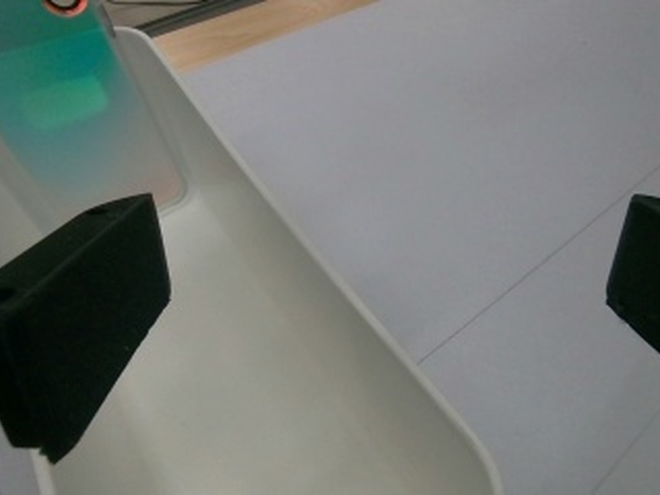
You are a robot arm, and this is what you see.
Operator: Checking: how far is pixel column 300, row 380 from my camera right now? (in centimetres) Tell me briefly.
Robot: Relative to the camera, pixel column 300, row 380 sits at a depth of 22.1 centimetres.
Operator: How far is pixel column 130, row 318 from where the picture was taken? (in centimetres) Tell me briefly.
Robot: Pixel column 130, row 318 appears at a camera distance of 7.9 centimetres.
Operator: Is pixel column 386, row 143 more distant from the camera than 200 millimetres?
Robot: Yes.
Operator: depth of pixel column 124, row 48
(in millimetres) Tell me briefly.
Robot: The distance from the camera to pixel column 124, row 48 is 237 millimetres.
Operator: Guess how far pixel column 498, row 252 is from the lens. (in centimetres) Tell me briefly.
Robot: The range from the camera to pixel column 498, row 252 is 26.8 centimetres.
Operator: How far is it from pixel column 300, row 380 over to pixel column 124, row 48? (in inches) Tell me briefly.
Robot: Going straight from pixel column 300, row 380 to pixel column 124, row 48 covers 7.6 inches.
